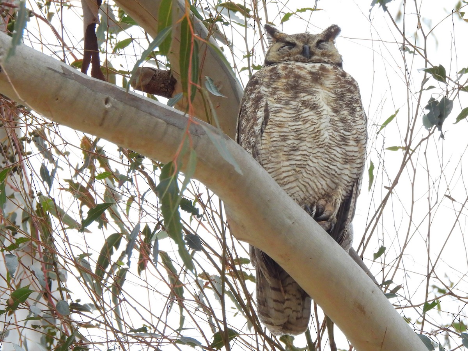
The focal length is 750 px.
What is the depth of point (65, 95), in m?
1.20
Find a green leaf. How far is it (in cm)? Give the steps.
Pixel: (172, 210)
Endpoints: (164, 165), (187, 268)
Span in the image = sqrt((187 - 164)^2 + (268 - 165)^2) = 106 px
Physical span: about 16.0 cm
Distance = focal length * physical span / span in the image = 750 * 16.0 / 106 = 113.2 cm
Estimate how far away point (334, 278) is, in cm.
140.5
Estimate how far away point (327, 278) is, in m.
1.41
